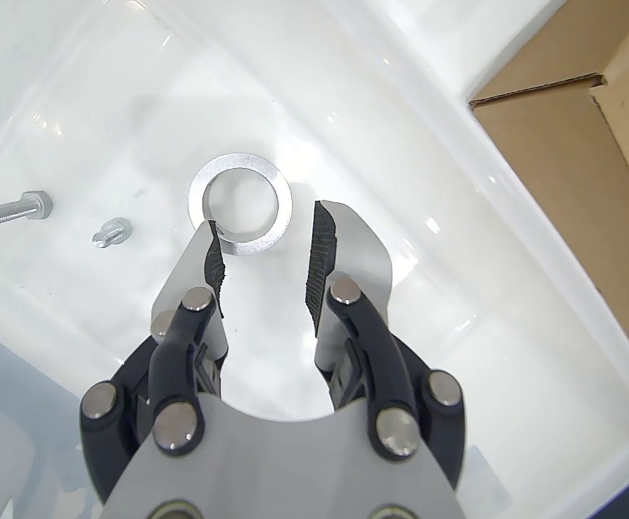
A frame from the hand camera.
### I want to know how far the long threaded hex bolt seen at (9, 211) is from the small stubby bolt seen at (112, 233).
42 millimeters.

### What distance separates the surface at (576, 90) from the camera?
94 millimeters.

### Report the depth value at the small stubby bolt seen at (112, 233).
136 millimeters.

### Give the depth of the long threaded hex bolt seen at (9, 211) relative to the camera.
114 millimeters.

